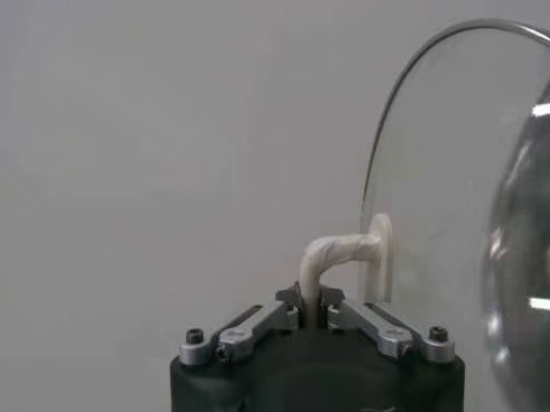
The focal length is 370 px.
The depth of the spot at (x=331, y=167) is 0.519 m.
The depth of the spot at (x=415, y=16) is 0.533 m.
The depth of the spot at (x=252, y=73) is 0.538 m.
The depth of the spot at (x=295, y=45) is 0.541 m.
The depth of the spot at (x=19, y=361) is 0.511 m.
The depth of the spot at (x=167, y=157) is 0.529 m.
